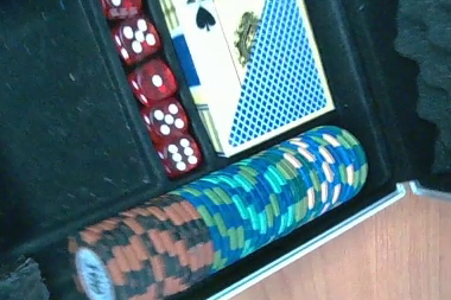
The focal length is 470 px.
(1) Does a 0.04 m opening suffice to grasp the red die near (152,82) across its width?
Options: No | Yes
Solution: Yes
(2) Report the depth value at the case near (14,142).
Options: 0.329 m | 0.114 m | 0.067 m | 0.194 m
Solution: 0.194 m
